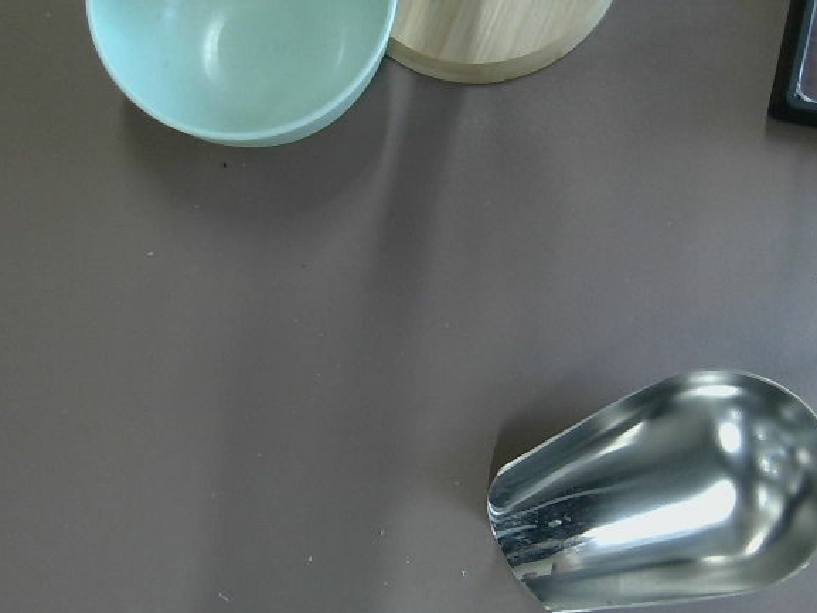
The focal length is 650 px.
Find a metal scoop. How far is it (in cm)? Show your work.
Location: (671, 496)
Opposite edges: (667, 379), (698, 599)
Span in pixels = √((698 − 667)² + (599 − 379)²) = 222 px
True span ≈ 10.1 cm
Distance from the camera = focal length × true span ÷ span in pixels = 650 × 10.1 ÷ 222 = 29.6 cm
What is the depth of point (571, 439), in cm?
30.1
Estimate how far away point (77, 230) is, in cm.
33.5
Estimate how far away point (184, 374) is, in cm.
32.9
